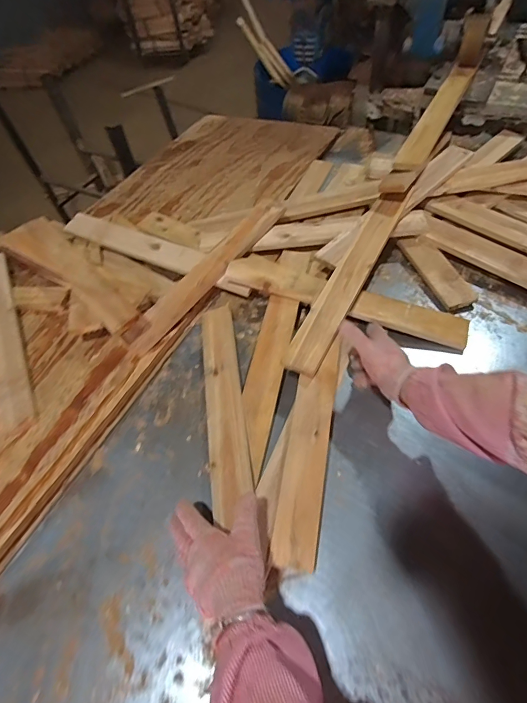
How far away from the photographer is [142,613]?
50.2cm

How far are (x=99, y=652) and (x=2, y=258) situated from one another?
2.674ft

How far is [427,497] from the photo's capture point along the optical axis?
0.556 m

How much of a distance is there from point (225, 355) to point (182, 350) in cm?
11.6

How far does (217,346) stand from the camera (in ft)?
2.345

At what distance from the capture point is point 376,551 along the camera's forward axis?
0.523 meters

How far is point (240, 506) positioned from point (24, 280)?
0.743m

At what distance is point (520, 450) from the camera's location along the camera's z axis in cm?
40.6

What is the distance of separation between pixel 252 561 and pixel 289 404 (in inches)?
11.07

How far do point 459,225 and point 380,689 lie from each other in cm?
80.3

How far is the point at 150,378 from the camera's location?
71.6 cm

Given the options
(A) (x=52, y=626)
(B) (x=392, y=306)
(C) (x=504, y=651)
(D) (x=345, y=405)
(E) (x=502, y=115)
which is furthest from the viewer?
(E) (x=502, y=115)

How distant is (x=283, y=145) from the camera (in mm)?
1128

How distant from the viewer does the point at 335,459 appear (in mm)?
597

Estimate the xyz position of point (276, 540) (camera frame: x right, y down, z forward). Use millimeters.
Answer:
(17, 247, 511)

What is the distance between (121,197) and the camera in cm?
104.2

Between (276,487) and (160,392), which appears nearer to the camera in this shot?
(276,487)

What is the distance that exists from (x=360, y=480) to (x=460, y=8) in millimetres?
1506

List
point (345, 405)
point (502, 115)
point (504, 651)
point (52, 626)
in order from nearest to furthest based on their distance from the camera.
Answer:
point (504, 651) → point (52, 626) → point (345, 405) → point (502, 115)

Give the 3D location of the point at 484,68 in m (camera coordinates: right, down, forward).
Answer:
(0.580, -0.744, 1.027)

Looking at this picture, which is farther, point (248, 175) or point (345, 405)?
point (248, 175)

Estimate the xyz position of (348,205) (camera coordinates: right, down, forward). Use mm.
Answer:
(194, -335, 897)

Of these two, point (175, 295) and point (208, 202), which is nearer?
point (175, 295)
